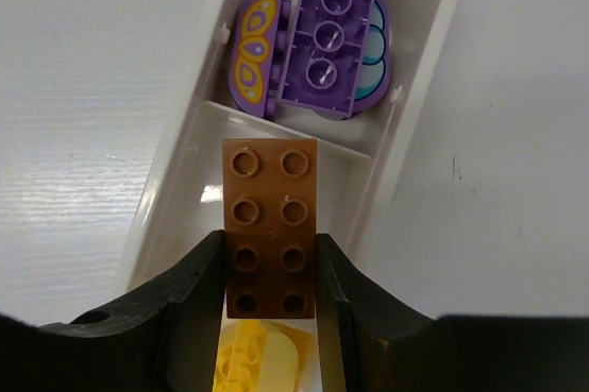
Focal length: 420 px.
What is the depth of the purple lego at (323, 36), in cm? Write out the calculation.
Real size ≈ 3.0 cm
Edges: (295, 30), (364, 45)
Size in pixels = √((364 - 295)² + (45 - 30)²) = 71 px
Distance from the camera = focal length · real size / size in pixels = 420 · 3.0 / 71 = 17.7 cm
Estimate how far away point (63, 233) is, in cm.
22.7
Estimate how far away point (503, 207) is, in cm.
24.0
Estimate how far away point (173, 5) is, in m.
0.227
